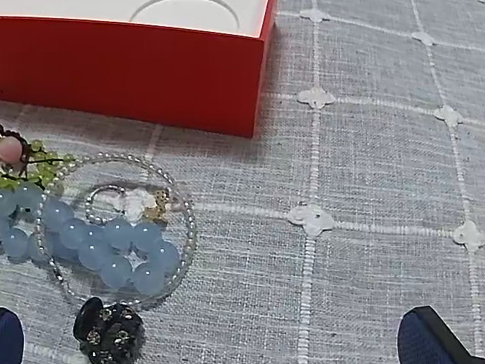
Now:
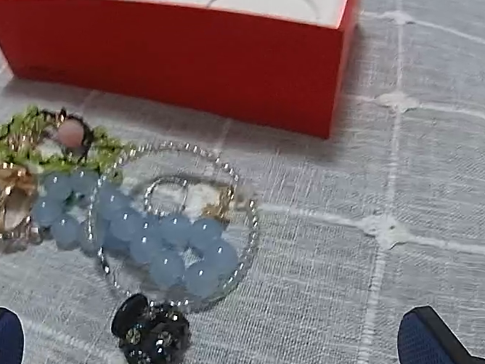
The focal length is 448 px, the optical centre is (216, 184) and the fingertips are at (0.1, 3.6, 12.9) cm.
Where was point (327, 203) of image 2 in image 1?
[256, 198]
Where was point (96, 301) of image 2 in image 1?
[52, 308]
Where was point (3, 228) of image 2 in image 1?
out of view
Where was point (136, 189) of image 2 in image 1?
[77, 199]
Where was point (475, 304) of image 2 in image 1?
[401, 279]
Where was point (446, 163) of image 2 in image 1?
[365, 153]
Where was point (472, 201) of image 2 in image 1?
[391, 186]
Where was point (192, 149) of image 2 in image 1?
[127, 157]
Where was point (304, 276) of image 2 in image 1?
[241, 267]
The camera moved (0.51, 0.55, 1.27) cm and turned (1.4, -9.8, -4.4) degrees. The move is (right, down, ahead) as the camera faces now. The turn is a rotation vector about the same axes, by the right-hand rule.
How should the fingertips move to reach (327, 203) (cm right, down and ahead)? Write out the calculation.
Same point in image 1: (256, 198)
Lens distortion: small
Corrected for the turn = (256, 198) rotated by (-1.4, 9.8, 4.4) degrees = (334, 216)
Disparity in y = 216 - 203 = 13 px
Pixels from centre = 216 - 184 = 32 px
Depth = (focal length * move down - pixels from centre * move ahead) / disparity = (448 * 0.55 - 32 * 1.27) / 13 = (246.4 - 40.64) / 13 = 205.76 / 13 = 15.8 cm
Right of the camera = (x - centre x) * depth / focal length = (327 - 216) * 15.8 / 448 = 3.9 cm
Down from the camera = (y - centre y) * depth / focal length = (203 - 184) * 15.8 / 448 = 0.7 cm
From the fingertips = (right, down, depth) - fingertips = (3.9, 0.7, 15.8) - (0.1, 3.6, 12.9) = (3.8, -2.9, 2.9) cm
Would closing now pinch that exact spot? no
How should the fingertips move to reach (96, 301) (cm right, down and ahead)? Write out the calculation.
Same point in image 1: (52, 308)
Lens distortion: too large to triangulate
Depth: about 15.3 cm
Right of the camera: about -4.3 cm
Down from the camera: about 4.2 cm
From the fingertips = (right, down, depth) - fingertips = (-4.3, 4.2, 15.3) - (0.1, 3.6, 12.9) = (-4.4, 0.6, 2.4) cm
Would closing now pinch that exact spot? no
